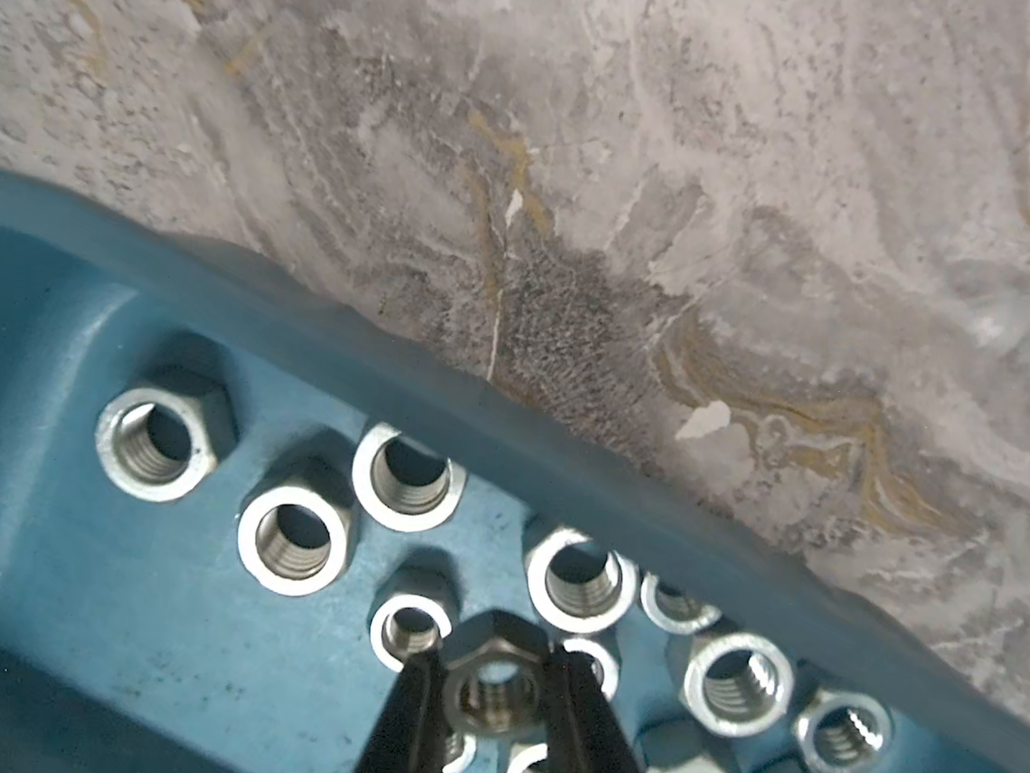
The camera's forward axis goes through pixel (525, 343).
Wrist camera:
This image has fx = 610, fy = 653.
From the gripper camera's point of view, where exactly is the silver metal hex nut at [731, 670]? Please answer with x, y, z in centimetres using the axes x forward, y right, z up.
(14.3, 5.4, -7.3)

